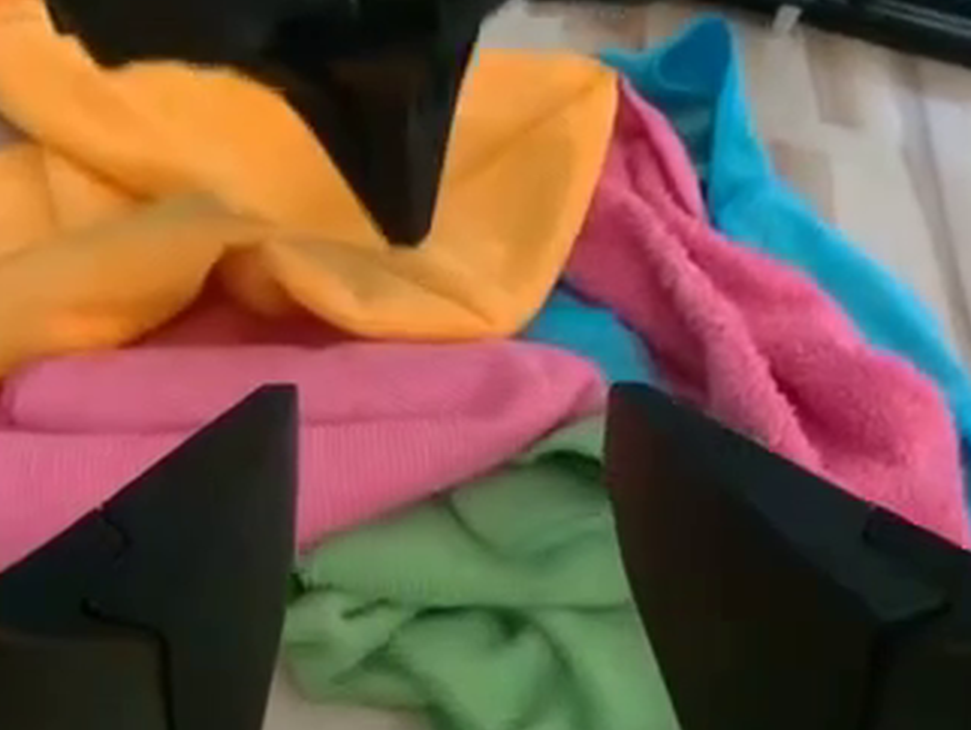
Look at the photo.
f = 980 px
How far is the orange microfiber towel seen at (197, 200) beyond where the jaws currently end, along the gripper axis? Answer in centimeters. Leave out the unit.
18.0
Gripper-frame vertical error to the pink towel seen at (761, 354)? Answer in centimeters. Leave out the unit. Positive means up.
-8.3
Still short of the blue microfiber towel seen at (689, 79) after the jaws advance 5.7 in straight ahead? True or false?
True.
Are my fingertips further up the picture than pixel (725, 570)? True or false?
True.
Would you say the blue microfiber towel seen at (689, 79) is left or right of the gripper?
right
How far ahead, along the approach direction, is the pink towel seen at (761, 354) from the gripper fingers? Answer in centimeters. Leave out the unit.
18.3
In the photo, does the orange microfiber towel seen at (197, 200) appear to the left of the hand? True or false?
True.
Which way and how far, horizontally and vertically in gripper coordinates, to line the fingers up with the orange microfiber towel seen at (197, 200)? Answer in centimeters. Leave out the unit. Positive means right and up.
(-6.3, -3.1)
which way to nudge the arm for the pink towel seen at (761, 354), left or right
right
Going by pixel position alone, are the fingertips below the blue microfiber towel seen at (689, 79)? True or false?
True.
